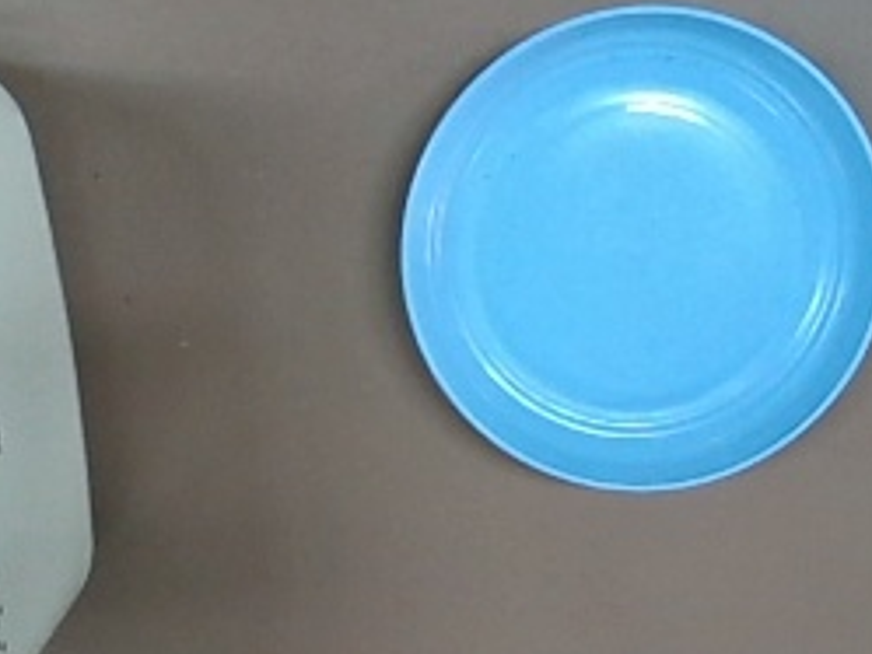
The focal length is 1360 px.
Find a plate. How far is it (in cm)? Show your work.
Location: (646, 225)
Edges: (647, 8), (647, 487)
Span in pixels = 487 - 8 = 479 px
Actual span ≈ 19.7 cm
Depth = focal length · actual span / span in pixels = 1360 · 19.7 / 479 = 55.9 cm
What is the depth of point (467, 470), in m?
0.589
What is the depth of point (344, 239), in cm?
56.9
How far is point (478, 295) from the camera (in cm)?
56.3
